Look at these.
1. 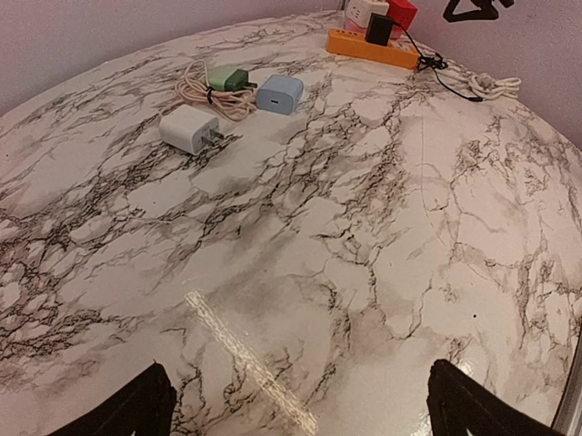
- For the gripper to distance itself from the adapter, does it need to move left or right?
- Right.
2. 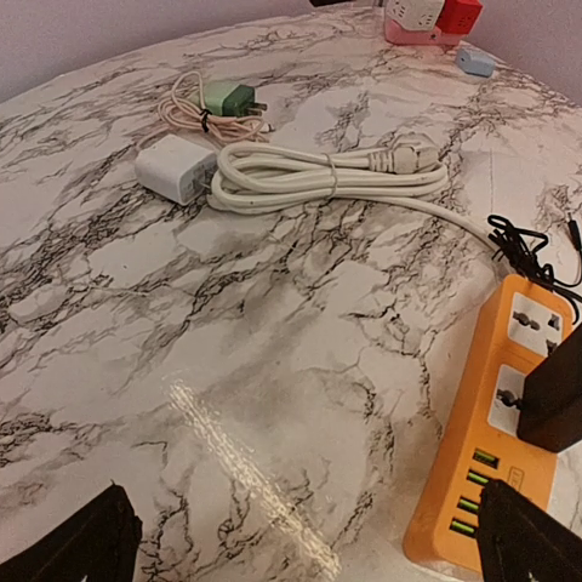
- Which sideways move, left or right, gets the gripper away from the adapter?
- Right.
